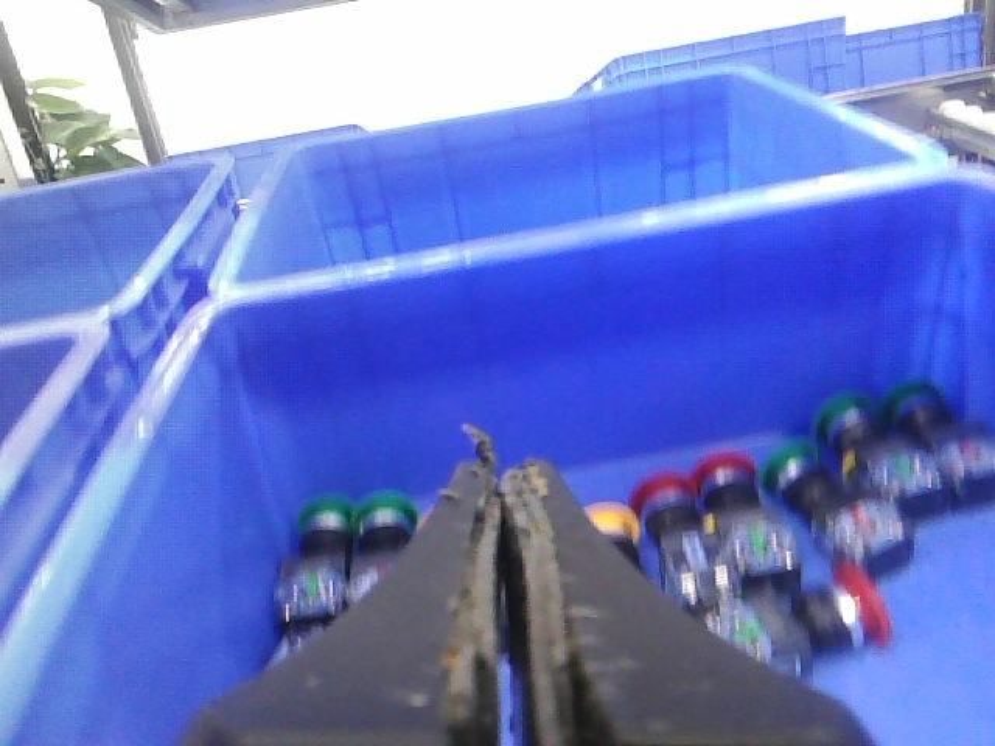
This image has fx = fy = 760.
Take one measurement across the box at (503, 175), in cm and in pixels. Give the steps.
Actual size ~ 42.9 cm
Edge pixels: (240, 218), (864, 117)
Apparent size = sqrt((864 - 240)**2 + (218 - 117)**2) = 632 px
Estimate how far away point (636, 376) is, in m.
0.45
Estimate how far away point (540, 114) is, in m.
0.69
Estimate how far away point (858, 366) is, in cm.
46.1
